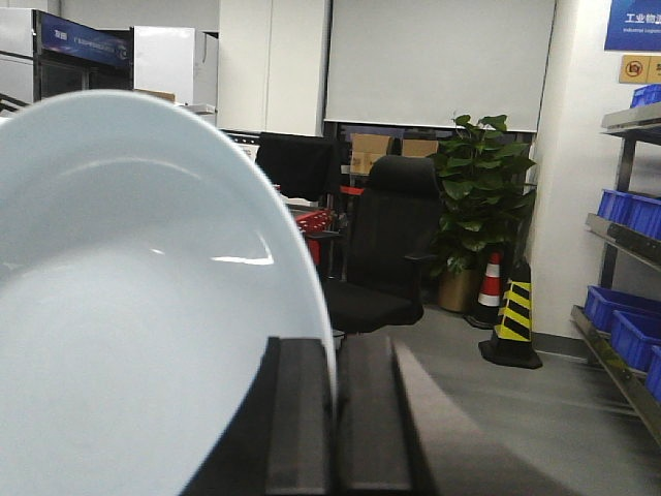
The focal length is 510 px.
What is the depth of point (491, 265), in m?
3.151
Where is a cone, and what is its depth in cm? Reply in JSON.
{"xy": [513, 320], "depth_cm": 270.9}
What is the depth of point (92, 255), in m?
0.171
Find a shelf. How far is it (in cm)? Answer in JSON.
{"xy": [626, 175], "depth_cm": 247.8}
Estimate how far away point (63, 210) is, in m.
0.170
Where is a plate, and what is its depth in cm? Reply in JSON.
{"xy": [134, 309], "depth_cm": 16.3}
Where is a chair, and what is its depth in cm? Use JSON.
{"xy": [381, 248], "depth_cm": 243.7}
